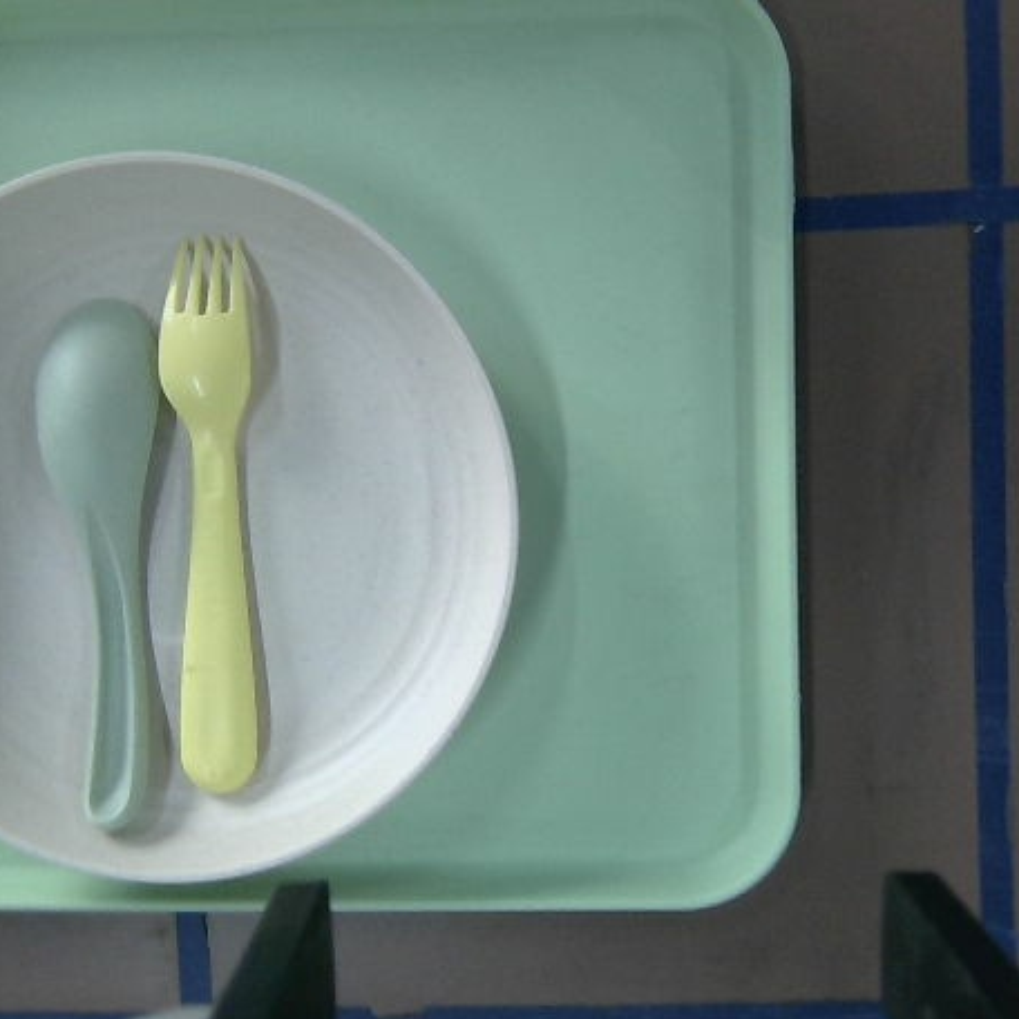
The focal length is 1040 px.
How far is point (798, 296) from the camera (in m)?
0.301
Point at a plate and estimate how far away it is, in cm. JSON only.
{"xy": [378, 479], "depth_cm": 30.5}
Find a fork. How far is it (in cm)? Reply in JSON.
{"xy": [204, 334], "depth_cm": 29.3}
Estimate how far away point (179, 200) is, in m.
0.289
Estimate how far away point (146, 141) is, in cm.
30.5
